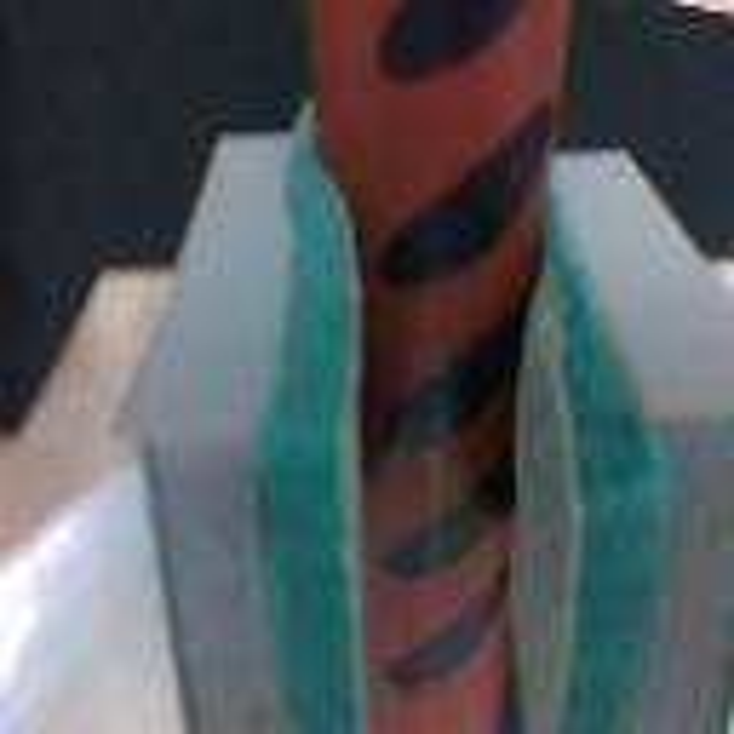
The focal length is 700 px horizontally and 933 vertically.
In the real scene, the brown sausage at (444,174) and the surface at (593,117) are separated by 114 millimetres, point to point.
The surface at (65,54) and the surface at (65,77) sit about 4 millimetres from each other.
The estimated depth of the brown sausage at (444,174) from the camera is 66 millimetres.
The surface at (444,54) is at a depth of 63 millimetres.
